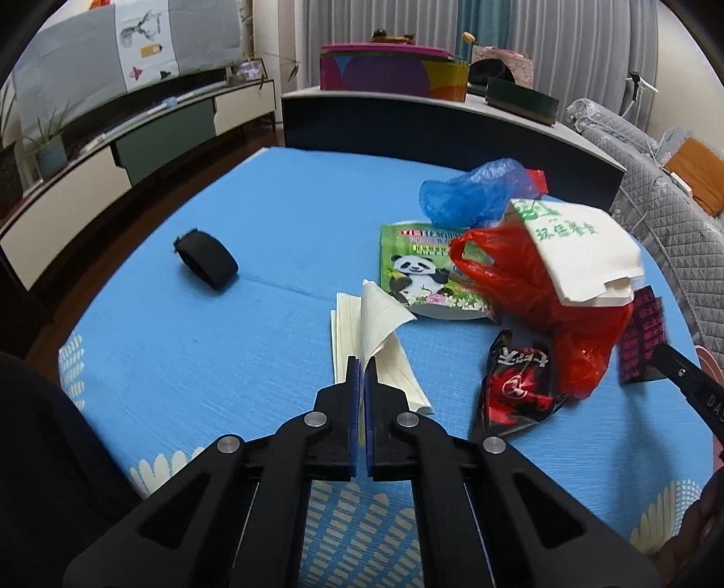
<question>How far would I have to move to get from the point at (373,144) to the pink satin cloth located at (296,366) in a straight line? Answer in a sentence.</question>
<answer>I can't spot any pink satin cloth.</answer>
<question>Where in the image do you see the black strap roll, and how far from the camera (in m)?</question>
<answer>(206,265), 0.181 m</answer>
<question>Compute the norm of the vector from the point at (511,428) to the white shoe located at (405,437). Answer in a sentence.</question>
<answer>I can't answer that: there isn't a white shoe in the photo.</answer>
<question>The point at (507,277) and the point at (231,250): distance? Tell me briefly.</question>
<answer>Approximately 0.226 m.</answer>
<question>Measured from the camera, is the blue mat located at (254,344) farther than the point at (228,200)?</question>
<answer>No.</answer>
<question>Estimate the real-world distance between the point at (443,337) and the point at (391,323). Answer in a sentence.</question>
<answer>I'd say 0.065 m.</answer>
